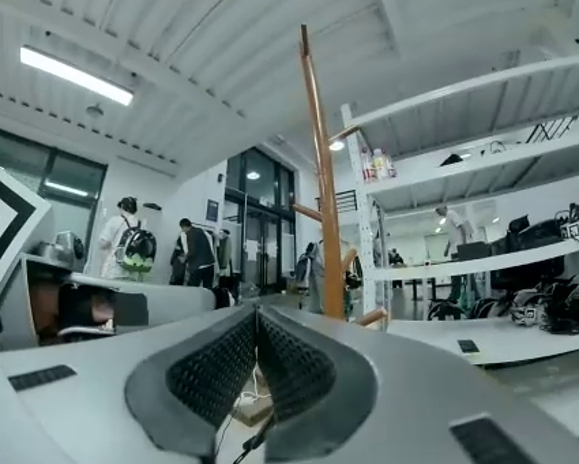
Operator: Looking from the camera, how much further away is point (x=368, y=44) than point (x=286, y=23), in centimeters? Leave out the unit.
Robot: 19
Operator: am i right that point (x=417, y=44) is further from camera than point (x=414, y=98)
Yes or no?
Robot: yes
Operator: Which of point (x=221, y=193) and point (x=190, y=88) is at the front, depth-wise?
Robot: point (x=190, y=88)
Operator: Estimate how far from the lens point (x=258, y=191) is. Give it in centimeters. Leave out the unit.
Robot: 540
Operator: How far is point (x=414, y=98) from point (x=190, y=88), in centimeters? Leave out the unit.
Robot: 196
Operator: Roughly how far is point (x=417, y=44) from point (x=368, y=44) in the actual scene, in centimeters? Leave out the unit.
Robot: 43
